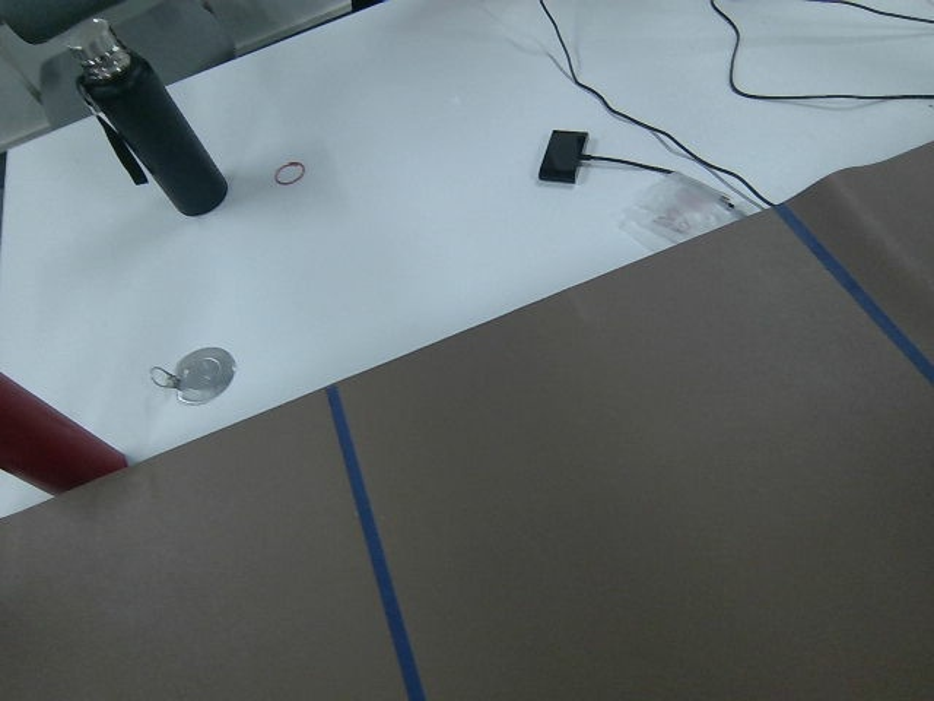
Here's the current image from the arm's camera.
Operator: Width of the black bottle please. (Unit: centimetres) Roughly is fine.
Robot: 7 centimeters
